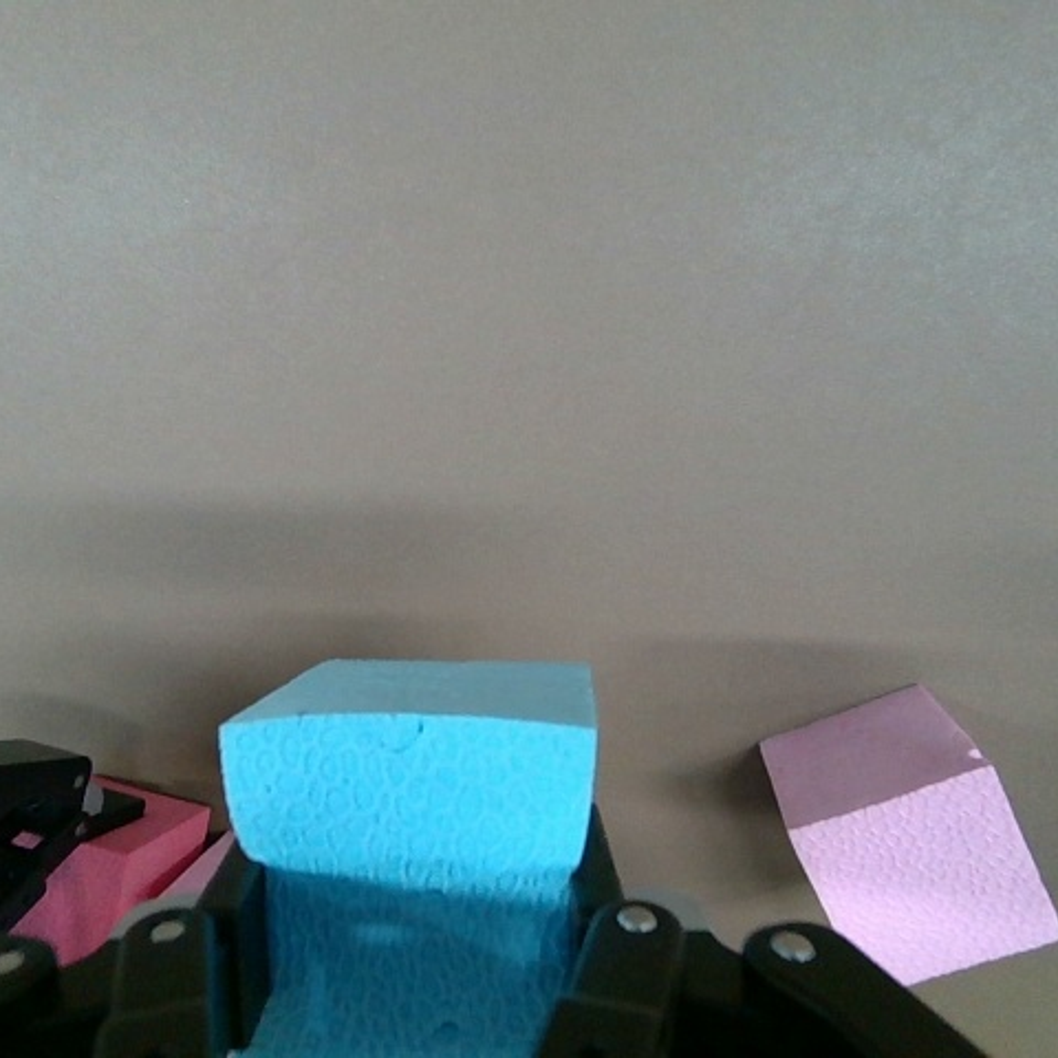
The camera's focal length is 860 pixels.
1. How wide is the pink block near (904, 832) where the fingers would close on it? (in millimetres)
59 millimetres
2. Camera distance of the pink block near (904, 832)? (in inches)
9.5 inches
